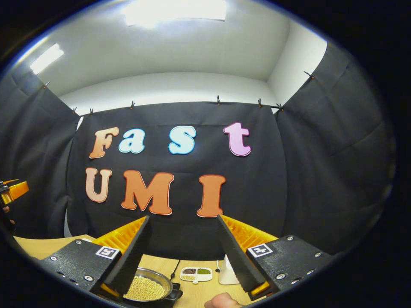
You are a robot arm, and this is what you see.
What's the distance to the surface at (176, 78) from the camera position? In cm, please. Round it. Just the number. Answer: 153
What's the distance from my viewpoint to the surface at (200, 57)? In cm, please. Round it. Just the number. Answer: 139
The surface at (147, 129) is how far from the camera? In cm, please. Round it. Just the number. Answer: 82
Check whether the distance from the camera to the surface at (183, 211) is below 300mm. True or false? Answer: False.
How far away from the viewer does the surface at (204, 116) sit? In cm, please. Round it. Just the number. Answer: 87
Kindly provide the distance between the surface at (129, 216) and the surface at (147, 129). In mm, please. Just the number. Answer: 646
